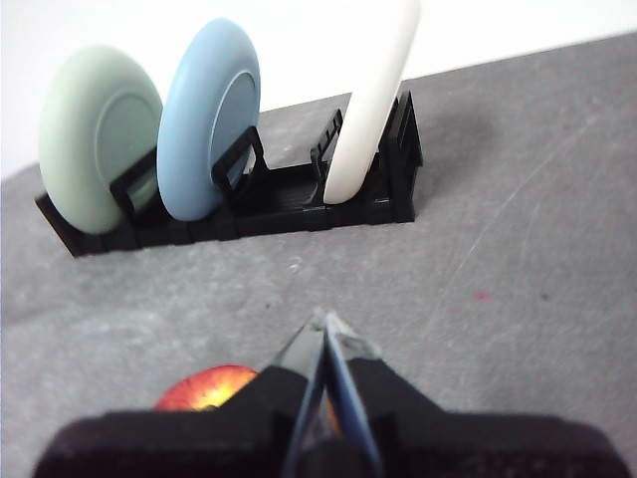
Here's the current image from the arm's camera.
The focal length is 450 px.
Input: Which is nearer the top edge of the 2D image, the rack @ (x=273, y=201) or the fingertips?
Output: the rack @ (x=273, y=201)
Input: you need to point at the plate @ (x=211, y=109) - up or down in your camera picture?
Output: up
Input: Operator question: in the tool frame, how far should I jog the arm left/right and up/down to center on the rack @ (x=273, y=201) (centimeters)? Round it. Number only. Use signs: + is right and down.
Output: [-6, 7]
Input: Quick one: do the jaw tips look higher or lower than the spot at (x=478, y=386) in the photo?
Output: higher
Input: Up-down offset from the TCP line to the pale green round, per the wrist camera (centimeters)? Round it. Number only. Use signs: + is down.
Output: -3
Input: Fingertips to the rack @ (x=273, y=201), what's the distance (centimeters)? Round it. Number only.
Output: 37
